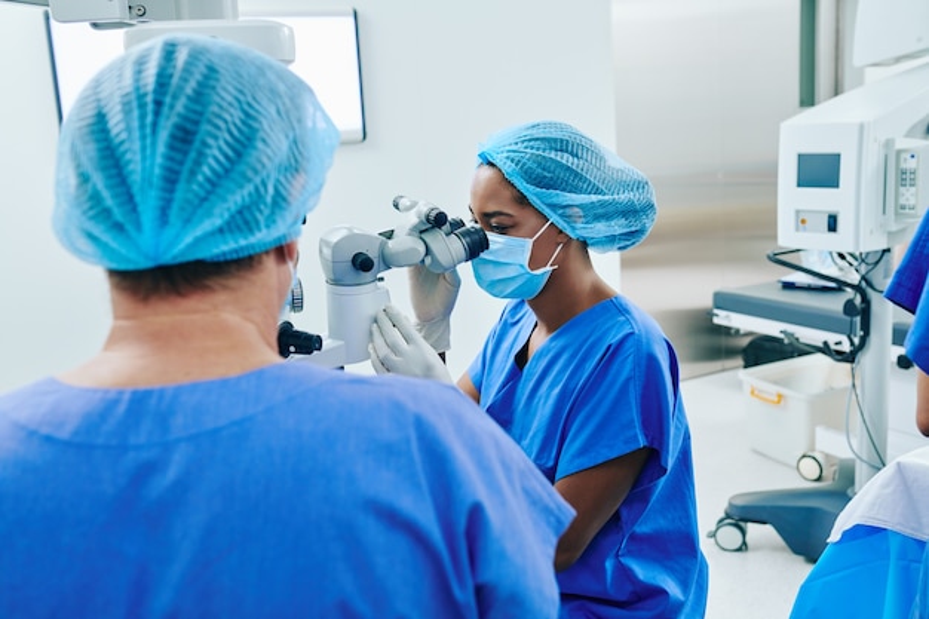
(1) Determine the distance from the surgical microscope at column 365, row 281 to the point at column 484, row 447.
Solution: 48 cm
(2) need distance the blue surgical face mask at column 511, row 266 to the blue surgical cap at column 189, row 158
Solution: 73 cm
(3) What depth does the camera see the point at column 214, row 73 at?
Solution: 145 cm
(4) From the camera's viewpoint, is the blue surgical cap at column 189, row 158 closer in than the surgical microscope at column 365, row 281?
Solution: yes
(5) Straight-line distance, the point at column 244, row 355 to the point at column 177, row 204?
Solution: 17 cm
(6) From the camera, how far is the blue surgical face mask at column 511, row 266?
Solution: 206 cm
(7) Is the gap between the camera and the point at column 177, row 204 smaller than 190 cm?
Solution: yes
